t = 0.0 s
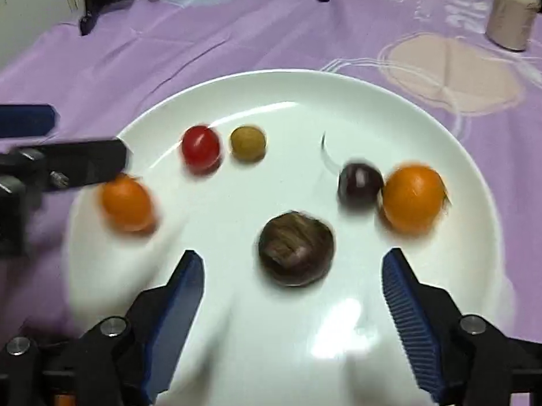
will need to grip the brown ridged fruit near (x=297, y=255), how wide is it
approximately 1.6 in
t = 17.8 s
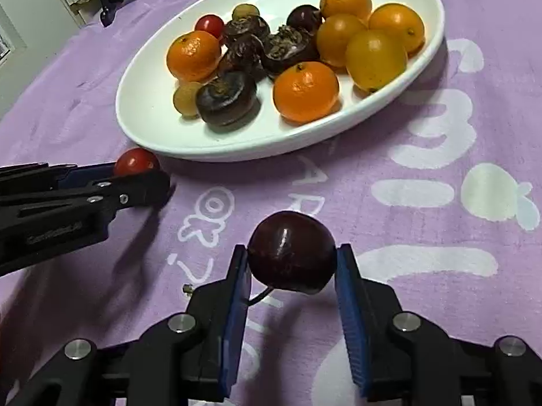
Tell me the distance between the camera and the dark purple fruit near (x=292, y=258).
approximately 4.3 in
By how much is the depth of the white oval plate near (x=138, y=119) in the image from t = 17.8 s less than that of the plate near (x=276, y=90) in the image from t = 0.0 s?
1.4 in
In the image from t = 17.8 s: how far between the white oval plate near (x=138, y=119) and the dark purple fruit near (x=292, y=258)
approximately 7.2 in
